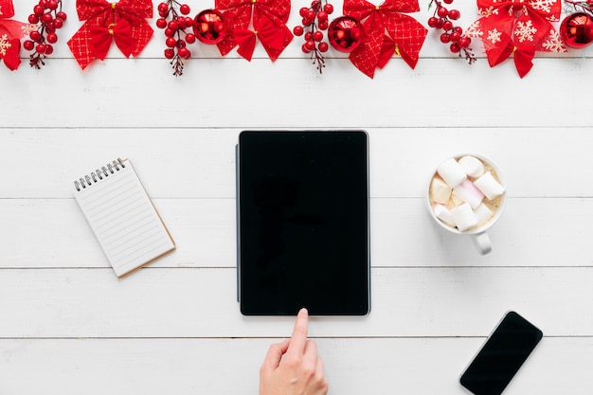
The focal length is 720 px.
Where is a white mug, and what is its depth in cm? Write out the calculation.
Location: (481, 229)
Opposite edges: (467, 153), (480, 253)
Apparent size = sqrt((480 - 467)^2 + (253 - 153)^2) = 101 px
True size ≈ 12.8 cm
Depth = focal length * true size / apparent size = 720 * 12.8 / 101 = 91.2 cm
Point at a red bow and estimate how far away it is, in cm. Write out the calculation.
Location: (263, 36)
Opposite edges: (238, 44), (287, 27)
Apparent size = sqrt((287 - 238)^2 + (44 - 27)^2) = 52 px
True size ≈ 7.0 cm
Depth = focal length * true size / apparent size = 720 * 7.0 / 52 = 96.9 cm
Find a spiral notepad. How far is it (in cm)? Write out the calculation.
Location: (122, 217)
Opposite edges: (97, 169), (148, 262)
Apparent size = sqrt((148 - 97)^2 + (262 - 169)^2) = 106 px
True size ≈ 14.6 cm
Depth = focal length * true size / apparent size = 720 * 14.6 / 106 = 99.2 cm
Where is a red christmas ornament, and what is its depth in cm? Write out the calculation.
Location: (345, 33)
Opposite edges: (341, 51), (350, 16)
Apparent size = sqrt((350 - 341)^2 + (51 - 16)^2) = 36 px
True size ≈ 4.8 cm
Depth = focal length * true size / apparent size = 720 * 4.8 / 36 = 96.0 cm
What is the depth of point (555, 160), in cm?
98.5
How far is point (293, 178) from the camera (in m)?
0.968
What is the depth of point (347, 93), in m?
0.984
